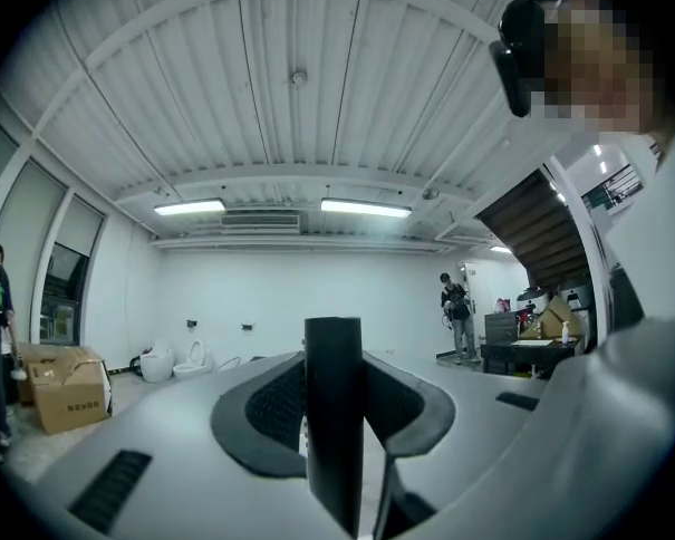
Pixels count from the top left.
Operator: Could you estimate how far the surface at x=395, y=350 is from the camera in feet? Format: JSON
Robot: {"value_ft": 9.3}
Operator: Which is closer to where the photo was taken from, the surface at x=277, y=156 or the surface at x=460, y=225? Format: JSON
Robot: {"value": "surface at x=277, y=156"}
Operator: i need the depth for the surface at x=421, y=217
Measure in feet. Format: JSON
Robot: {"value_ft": 8.5}
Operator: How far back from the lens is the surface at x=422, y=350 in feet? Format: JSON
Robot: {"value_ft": 9.6}
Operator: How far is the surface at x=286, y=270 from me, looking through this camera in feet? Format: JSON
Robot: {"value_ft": 9.7}
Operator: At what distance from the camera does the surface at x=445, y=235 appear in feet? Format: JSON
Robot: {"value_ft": 9.5}
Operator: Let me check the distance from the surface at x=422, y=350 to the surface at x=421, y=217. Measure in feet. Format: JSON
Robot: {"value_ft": 8.2}
